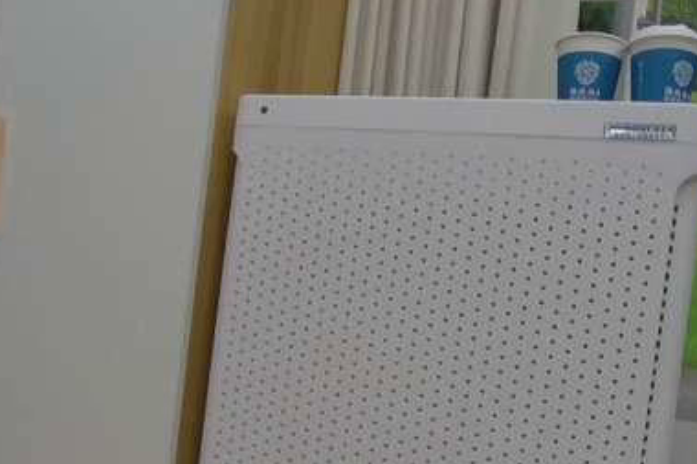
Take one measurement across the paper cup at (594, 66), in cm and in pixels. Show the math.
Physical size ≈ 7.3 cm
Edge pixels: (558, 66), (620, 66)
Size in pixels = 620 - 558 = 62 px
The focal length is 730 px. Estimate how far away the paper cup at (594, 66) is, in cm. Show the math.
Distance = focal length × physical size / size in pixels = 730 × 7.3 / 62 = 86.0 cm
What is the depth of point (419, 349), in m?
0.818
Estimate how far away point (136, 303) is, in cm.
93.5
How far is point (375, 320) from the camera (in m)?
0.836
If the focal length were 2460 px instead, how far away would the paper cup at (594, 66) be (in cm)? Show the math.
Distance = focal length × physical size / size in pixels = 2460 × 7.3 / 62 = 289.6 cm
